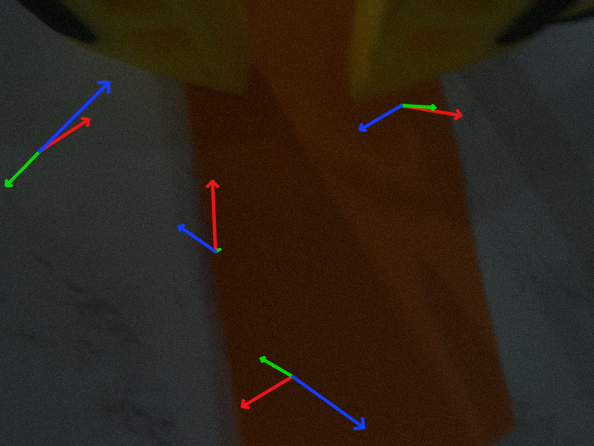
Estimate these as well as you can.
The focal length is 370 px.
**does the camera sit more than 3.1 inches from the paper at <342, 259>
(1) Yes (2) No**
(1) Yes

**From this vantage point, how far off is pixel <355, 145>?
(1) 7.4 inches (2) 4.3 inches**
(2) 4.3 inches

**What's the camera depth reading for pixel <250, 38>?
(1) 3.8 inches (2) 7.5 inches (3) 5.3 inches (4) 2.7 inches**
(1) 3.8 inches

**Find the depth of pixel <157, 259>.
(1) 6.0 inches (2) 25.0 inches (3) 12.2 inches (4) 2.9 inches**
(4) 2.9 inches

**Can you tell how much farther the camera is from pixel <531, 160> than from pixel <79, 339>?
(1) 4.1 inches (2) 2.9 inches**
(1) 4.1 inches

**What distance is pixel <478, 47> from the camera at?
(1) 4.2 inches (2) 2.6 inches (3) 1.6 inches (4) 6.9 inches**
(2) 2.6 inches

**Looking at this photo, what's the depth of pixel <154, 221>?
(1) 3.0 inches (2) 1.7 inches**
(1) 3.0 inches

